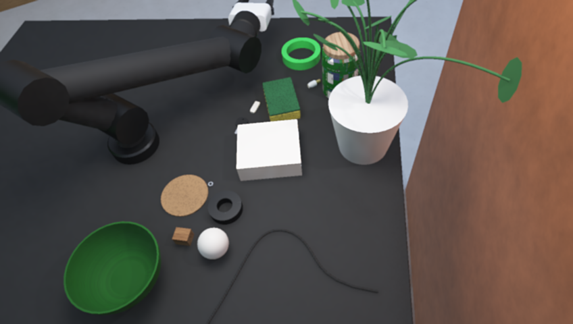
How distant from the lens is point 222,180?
2.753 ft

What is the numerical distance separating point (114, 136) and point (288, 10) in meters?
2.251

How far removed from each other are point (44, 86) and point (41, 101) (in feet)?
0.082

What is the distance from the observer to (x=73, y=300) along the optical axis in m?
0.646

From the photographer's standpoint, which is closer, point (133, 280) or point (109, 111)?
point (133, 280)

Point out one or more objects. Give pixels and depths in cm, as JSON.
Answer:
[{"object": "bowl", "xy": [113, 268], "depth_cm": 73.9}, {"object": "coaster", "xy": [184, 196], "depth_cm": 82.0}, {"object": "jar", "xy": [338, 62], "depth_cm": 84.1}]

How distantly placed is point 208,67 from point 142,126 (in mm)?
190

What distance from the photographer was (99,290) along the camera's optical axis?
710 millimetres

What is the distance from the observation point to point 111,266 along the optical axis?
74.1 cm

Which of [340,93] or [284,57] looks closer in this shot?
[340,93]

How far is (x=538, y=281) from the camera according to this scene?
0.612 m

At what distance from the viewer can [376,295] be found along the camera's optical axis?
674 mm

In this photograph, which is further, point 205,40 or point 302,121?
point 302,121

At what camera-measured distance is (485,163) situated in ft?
2.802

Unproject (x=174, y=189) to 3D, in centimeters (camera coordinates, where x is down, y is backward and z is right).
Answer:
(5.8, -83.2, -23.7)

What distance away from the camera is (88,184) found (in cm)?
86.4

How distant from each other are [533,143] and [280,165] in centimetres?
44.4

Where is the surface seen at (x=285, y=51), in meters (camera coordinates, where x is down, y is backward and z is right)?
(-0.289, -1.027, -0.003)
